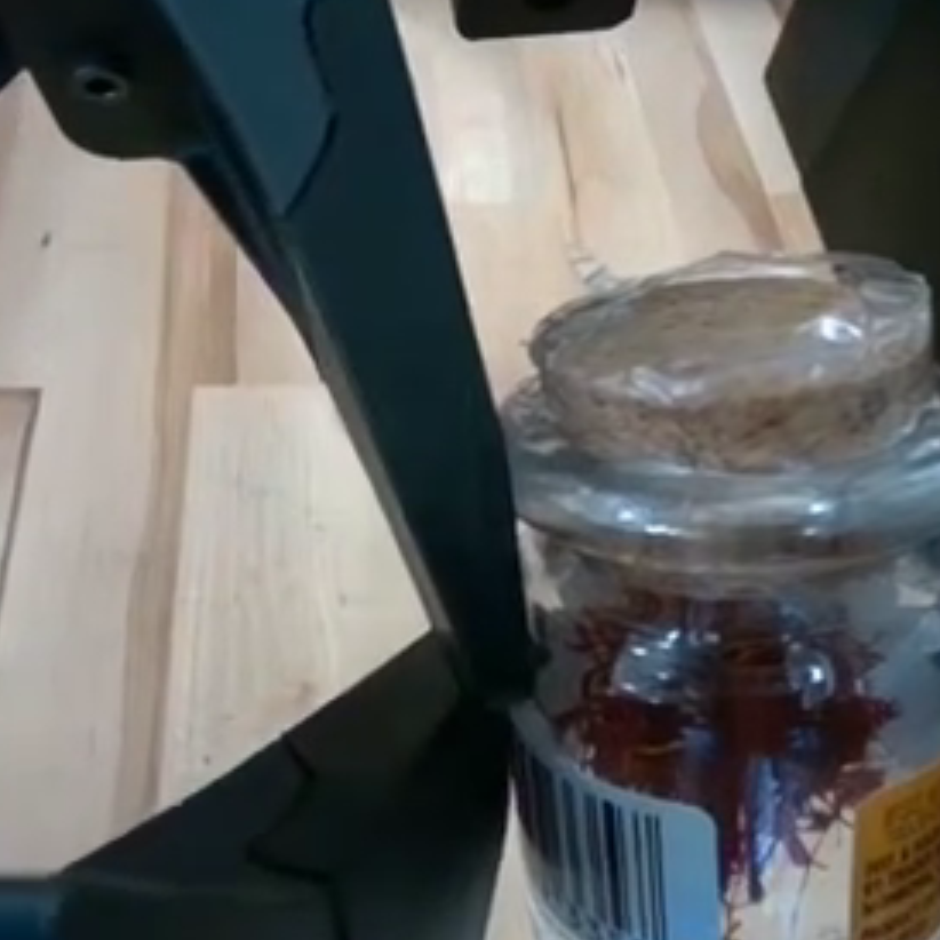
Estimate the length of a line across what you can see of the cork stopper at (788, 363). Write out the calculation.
Actual size ≈ 2.8 cm
Endpoints: (540, 370), (931, 359)
Apparent size = √((931 − 540)² + (370 − 359)²) = 391 px
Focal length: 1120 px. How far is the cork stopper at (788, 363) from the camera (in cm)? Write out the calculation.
Depth = focal length × actual size ÷ apparent size = 1120 × 2.8 ÷ 391 = 8.0 cm
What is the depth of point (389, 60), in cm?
7.7
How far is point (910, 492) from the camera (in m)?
0.075
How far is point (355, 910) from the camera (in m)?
0.061
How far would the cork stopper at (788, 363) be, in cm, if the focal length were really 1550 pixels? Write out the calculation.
Depth = focal length × actual size ÷ apparent size = 1550 × 2.8 ÷ 391 = 11.1 cm
